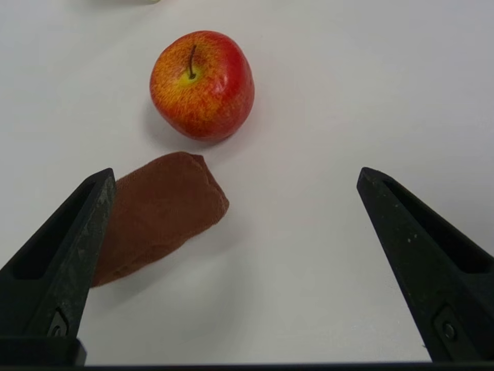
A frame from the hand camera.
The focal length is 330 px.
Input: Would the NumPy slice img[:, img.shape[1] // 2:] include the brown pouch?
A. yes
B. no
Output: B
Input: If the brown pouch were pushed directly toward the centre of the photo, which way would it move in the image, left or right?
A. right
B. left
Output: A
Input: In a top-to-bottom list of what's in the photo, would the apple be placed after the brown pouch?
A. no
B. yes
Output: A
